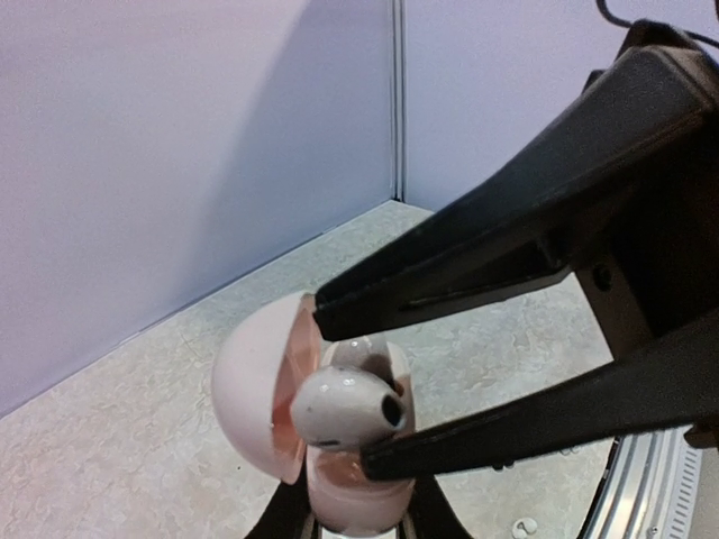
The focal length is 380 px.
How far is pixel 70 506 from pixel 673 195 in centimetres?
58.8

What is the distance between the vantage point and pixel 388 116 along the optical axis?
964 mm

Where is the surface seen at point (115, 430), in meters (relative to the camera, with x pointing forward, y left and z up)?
(0.427, 0.336, -0.231)

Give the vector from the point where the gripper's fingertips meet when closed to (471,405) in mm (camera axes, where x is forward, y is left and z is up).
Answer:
(374, -152, -134)

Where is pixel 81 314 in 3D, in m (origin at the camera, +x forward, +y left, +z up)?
(0.525, 0.460, -0.084)

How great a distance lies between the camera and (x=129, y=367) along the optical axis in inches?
20.99

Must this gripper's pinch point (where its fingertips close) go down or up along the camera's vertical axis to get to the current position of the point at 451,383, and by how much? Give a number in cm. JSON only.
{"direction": "down", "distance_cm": 11.2}

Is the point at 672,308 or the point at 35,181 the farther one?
the point at 35,181

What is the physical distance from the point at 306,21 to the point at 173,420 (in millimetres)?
757

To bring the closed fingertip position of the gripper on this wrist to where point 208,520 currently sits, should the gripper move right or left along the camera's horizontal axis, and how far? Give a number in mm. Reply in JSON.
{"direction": "left", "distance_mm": 163}

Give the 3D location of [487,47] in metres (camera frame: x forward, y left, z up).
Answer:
(0.746, -0.300, 0.497)

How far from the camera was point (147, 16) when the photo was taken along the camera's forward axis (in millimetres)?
448

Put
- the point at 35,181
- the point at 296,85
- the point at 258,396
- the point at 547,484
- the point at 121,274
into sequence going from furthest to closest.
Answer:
the point at 296,85 → the point at 121,274 → the point at 35,181 → the point at 547,484 → the point at 258,396

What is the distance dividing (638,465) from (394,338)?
0.41 meters

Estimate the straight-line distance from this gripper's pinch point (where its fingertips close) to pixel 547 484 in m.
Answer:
0.40

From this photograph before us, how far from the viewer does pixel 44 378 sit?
48.6 cm

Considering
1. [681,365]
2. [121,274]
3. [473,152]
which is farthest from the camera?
[473,152]

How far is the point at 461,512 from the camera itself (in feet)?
1.12

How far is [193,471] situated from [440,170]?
889 mm

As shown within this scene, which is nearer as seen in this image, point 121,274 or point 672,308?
point 672,308

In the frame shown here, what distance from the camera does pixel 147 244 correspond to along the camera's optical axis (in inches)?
23.29

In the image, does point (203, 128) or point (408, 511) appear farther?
point (203, 128)

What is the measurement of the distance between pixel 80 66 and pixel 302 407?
60.8 centimetres

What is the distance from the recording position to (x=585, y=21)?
0.57 meters

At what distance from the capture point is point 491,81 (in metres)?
0.78

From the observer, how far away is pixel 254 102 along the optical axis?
2.169ft

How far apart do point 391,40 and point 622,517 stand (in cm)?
106.2
